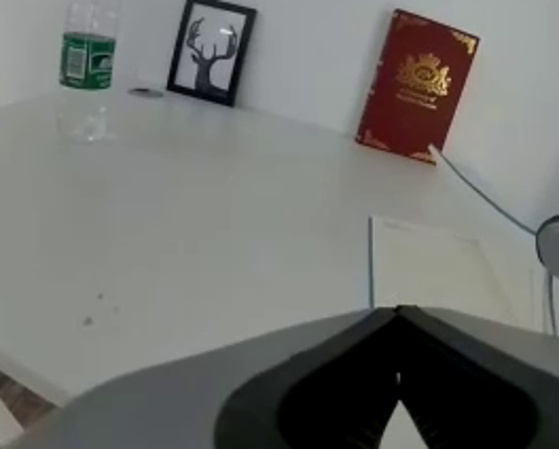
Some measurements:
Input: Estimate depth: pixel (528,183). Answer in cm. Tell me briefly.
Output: The camera sees pixel (528,183) at a depth of 57.2 cm.
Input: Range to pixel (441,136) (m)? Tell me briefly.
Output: The camera sees pixel (441,136) at a depth of 0.538 m.
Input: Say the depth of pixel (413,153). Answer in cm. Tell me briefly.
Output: The distance between the lens and pixel (413,153) is 56.7 cm.
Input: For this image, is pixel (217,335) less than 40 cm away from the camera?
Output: yes
